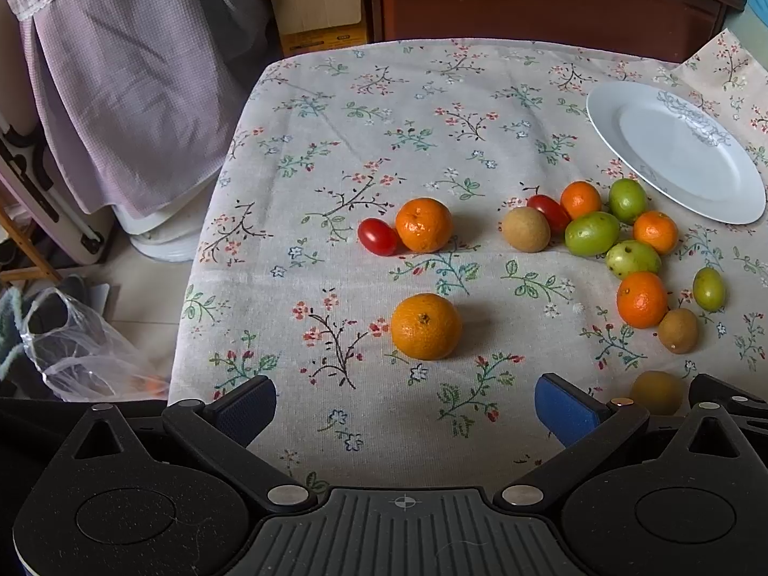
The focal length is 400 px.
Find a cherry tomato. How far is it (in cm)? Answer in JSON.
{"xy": [377, 236], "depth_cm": 23.4}
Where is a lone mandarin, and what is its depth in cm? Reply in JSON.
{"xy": [426, 326], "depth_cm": 18.8}
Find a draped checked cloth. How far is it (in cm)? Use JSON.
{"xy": [127, 62], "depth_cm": 36.4}
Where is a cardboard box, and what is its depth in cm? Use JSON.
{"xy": [320, 3], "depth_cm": 44.2}
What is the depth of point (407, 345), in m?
0.191
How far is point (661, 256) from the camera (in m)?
0.241
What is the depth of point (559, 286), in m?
0.228
